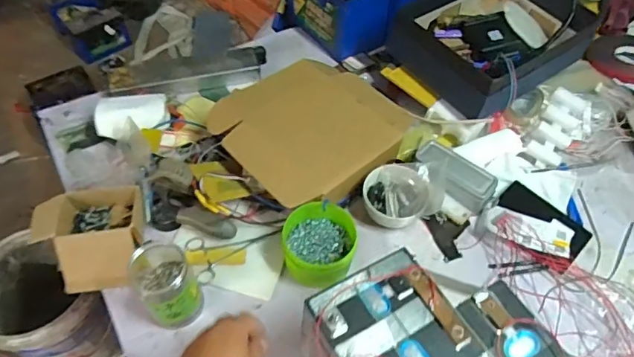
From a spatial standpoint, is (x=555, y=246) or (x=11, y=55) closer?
(x=555, y=246)

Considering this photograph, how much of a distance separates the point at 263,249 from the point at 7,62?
1815 millimetres

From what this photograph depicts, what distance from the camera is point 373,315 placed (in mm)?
554

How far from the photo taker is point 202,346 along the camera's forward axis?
52.7cm

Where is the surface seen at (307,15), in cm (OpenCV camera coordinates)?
(-2.2, -38.7, 115.7)

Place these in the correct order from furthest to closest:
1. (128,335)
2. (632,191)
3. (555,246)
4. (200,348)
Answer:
(632,191) > (555,246) > (128,335) > (200,348)

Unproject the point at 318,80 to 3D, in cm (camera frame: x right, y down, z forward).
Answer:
(0.2, -18.8, 94.1)

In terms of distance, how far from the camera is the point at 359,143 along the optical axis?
2.981 feet

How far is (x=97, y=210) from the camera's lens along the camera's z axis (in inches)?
33.73

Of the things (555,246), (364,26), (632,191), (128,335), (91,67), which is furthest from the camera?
(91,67)

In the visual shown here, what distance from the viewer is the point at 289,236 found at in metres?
0.803

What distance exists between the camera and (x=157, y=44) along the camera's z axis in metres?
2.174

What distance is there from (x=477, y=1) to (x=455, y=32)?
0.126 m

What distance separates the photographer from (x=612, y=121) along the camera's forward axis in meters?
1.011

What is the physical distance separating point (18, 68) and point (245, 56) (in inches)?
57.86

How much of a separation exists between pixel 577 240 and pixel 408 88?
42.2 cm

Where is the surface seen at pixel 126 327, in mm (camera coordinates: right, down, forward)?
(-293, 230, 753)

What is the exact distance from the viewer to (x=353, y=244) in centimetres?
78.5

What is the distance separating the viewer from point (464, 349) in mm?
535

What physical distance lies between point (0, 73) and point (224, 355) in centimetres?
202.7

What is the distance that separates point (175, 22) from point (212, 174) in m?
1.646

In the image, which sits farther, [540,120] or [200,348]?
[540,120]
